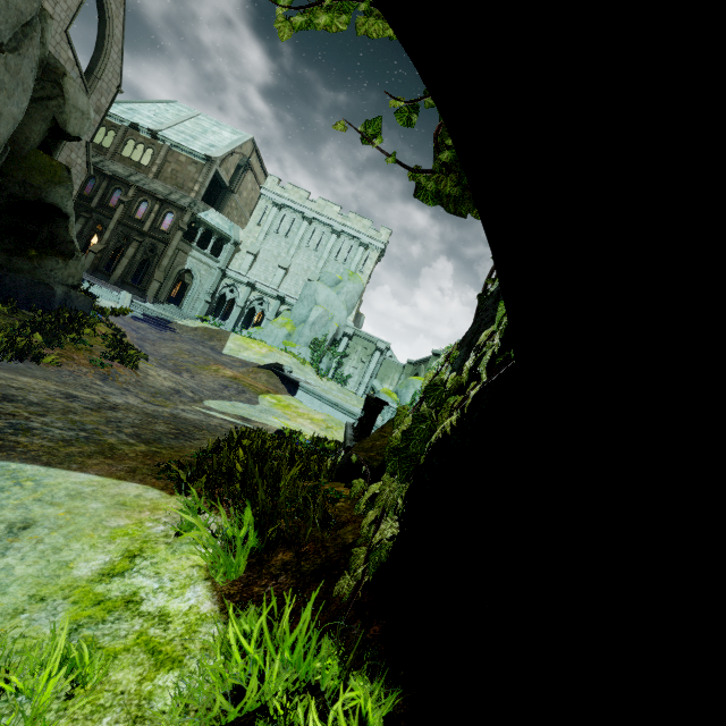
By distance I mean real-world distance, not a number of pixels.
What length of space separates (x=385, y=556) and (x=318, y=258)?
3710 cm

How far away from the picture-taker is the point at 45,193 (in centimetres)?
1005

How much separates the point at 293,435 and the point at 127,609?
756cm

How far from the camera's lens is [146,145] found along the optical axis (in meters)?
34.2

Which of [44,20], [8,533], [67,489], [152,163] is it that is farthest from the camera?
[152,163]

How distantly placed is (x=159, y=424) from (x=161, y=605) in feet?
16.6

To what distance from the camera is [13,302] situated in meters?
10.1

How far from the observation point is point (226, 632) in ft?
6.37

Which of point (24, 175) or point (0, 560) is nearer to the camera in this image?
point (0, 560)

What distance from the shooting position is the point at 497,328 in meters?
2.41

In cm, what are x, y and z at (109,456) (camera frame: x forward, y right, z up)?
(434, -303, -112)

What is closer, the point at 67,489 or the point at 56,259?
the point at 67,489

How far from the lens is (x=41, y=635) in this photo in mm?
1994

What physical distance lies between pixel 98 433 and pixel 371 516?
14.6 ft

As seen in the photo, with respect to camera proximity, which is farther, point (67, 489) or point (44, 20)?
point (44, 20)

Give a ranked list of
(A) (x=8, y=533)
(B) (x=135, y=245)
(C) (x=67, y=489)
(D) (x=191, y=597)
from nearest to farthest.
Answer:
1. (D) (x=191, y=597)
2. (A) (x=8, y=533)
3. (C) (x=67, y=489)
4. (B) (x=135, y=245)

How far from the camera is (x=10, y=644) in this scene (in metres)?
1.92

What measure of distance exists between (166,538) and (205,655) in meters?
1.34

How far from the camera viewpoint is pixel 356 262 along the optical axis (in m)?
37.1

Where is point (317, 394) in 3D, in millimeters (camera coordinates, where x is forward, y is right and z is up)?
(17094, -2163, -1469)

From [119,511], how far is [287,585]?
6.00 feet

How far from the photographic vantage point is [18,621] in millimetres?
2059

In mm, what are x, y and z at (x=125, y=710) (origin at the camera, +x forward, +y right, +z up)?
(1702, -1114, -1630)
